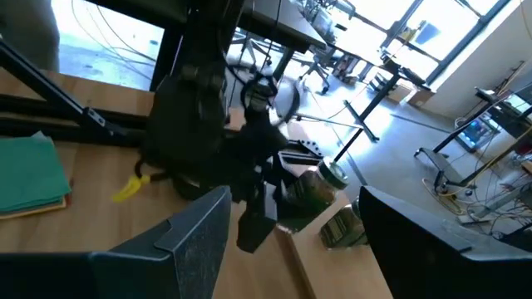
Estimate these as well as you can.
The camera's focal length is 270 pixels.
If the gripper's fingertips can travel only 0.09 m, is the green cap at pixel (335, 175) out of reach?
A: Yes
B: No
A
As seen in the picture, which way should the gripper move horizontally to make room between itself and the green-capped spice jar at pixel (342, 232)?
A: left
B: right
A
which vertical way in the frame should the gripper move to stay clear of the green-capped spice jar?
A: up
B: down
A
